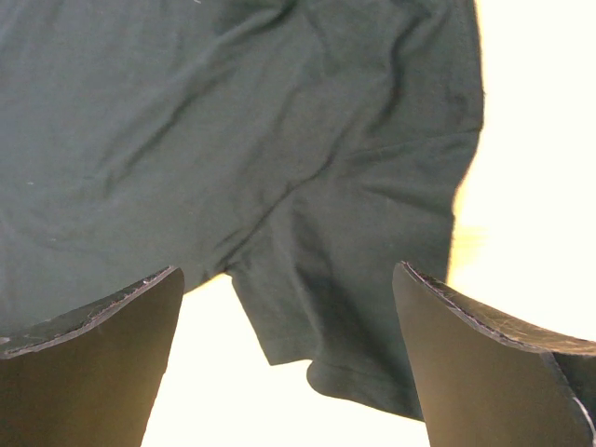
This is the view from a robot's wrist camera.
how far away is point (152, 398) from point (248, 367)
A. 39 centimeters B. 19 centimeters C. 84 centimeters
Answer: B
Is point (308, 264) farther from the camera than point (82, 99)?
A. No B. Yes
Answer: A
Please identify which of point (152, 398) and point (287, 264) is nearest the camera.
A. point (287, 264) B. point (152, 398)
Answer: B
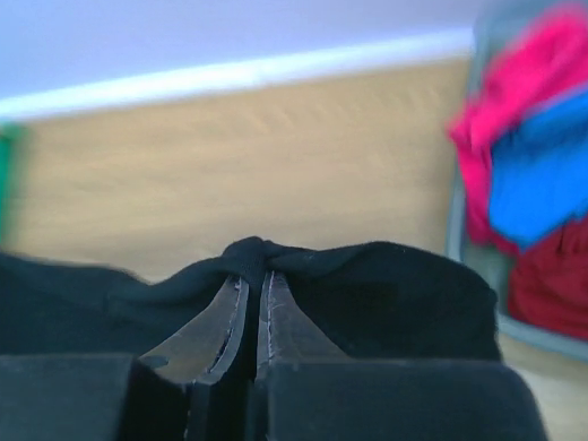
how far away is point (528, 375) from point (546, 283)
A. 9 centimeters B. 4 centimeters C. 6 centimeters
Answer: A
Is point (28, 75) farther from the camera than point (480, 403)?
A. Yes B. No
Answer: A
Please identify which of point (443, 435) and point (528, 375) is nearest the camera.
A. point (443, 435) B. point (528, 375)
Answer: A
